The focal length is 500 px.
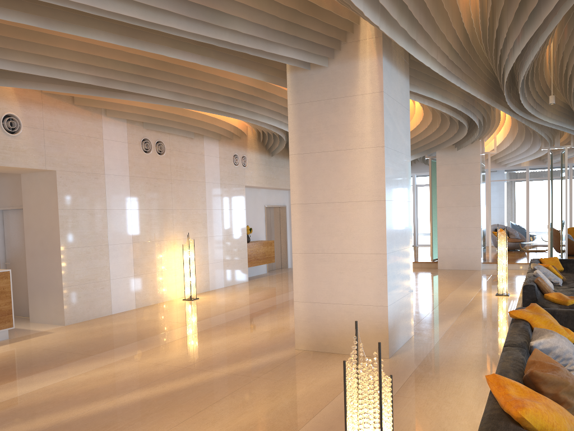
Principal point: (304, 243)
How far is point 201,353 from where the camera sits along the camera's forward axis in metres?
6.40

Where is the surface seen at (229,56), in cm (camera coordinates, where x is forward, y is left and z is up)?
(597, 90, 225)

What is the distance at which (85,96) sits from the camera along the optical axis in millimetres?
8434

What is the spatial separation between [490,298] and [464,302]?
0.67m

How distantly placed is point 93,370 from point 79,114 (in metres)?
4.90

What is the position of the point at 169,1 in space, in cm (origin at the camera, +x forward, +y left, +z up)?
(444, 120, 216)

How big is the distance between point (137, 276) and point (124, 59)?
4.75m

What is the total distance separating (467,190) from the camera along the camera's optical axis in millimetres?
14544

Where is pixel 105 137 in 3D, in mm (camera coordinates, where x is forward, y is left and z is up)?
(9159, 3658, 1959)

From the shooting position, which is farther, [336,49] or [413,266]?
[413,266]

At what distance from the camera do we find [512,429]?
2550mm

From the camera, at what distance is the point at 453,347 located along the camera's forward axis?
20.7ft

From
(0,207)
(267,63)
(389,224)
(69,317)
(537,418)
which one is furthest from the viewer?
(0,207)

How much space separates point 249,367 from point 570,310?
12.0 feet

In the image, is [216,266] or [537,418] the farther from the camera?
[216,266]

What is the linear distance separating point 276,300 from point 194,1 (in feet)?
22.1

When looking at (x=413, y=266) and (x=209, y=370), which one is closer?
(x=209, y=370)

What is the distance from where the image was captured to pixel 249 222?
14.5 m

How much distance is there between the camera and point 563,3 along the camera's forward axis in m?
4.57

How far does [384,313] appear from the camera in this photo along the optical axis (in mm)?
5898

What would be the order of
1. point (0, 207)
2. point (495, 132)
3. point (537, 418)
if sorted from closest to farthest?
point (537, 418) < point (0, 207) < point (495, 132)

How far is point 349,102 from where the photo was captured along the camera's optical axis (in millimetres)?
5921

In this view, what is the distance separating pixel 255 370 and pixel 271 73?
12.4 ft
